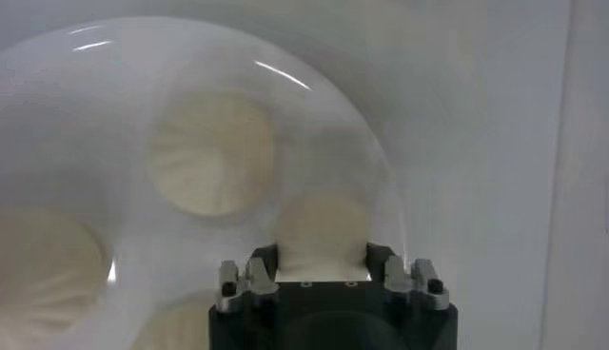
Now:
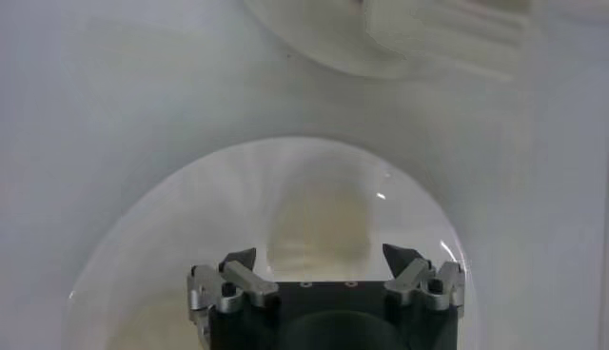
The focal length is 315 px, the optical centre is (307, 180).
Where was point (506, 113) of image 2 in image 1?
[451, 26]
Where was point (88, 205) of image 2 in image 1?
out of view
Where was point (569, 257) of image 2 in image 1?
[517, 193]
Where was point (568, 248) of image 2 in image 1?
[517, 183]
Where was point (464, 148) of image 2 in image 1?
[400, 61]
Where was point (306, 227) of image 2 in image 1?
[200, 133]
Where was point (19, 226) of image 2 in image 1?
out of view
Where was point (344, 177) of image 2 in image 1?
[244, 71]
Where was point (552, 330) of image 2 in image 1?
[495, 271]
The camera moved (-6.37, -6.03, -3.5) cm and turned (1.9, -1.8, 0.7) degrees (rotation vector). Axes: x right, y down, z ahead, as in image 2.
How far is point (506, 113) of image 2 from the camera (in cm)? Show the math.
Same point in image 1: (451, 26)
Lens distortion: small
Corrected for the turn = (451, 26) rotated by (-1.9, 1.8, -0.7) degrees = (459, 35)
Disparity in y = 35 - 113 = -78 px
Pixels from centre = 35 - 180 = -145 px
Depth = (focal length * move down - pixels from centre * move ahead) / disparity = (315 * (-6.03) - (-145) * (-3.5)) / (-78) = (-1899.45 - 507.5) / (-78) = -2406.95 / (-78) = 30.9 cm
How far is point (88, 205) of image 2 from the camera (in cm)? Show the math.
Same point in image 1: out of view, so can't triangulate
Depth by eye: about 21.6 cm
